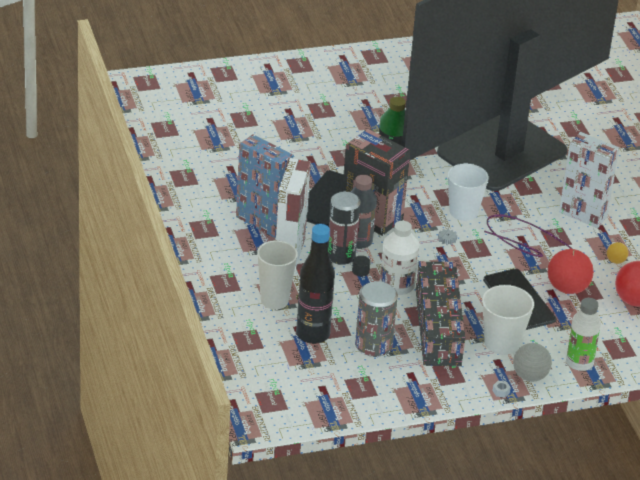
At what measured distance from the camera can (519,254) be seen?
430.4 centimetres

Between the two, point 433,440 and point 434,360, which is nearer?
point 434,360

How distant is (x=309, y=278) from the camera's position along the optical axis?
3991mm

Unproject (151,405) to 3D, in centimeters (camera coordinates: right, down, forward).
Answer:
(-31.4, 30.9, 436.4)

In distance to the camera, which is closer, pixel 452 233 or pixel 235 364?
pixel 235 364

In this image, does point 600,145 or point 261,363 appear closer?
point 261,363

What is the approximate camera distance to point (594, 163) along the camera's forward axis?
430.0cm

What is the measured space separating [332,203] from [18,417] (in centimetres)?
133.6

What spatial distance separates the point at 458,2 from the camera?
4182 millimetres

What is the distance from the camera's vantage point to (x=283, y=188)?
412.4 centimetres

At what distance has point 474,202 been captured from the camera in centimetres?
434.2

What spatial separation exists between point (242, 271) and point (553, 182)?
665 millimetres

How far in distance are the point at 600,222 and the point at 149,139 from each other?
0.879 m

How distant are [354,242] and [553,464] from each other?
1.189m

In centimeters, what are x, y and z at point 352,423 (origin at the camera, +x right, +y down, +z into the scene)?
(5.5, 30.8, 392.6)

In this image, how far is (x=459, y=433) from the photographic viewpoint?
207.28 inches

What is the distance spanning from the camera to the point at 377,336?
402.5cm

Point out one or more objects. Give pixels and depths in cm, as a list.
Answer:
- cup (276, 272): 407.8 cm
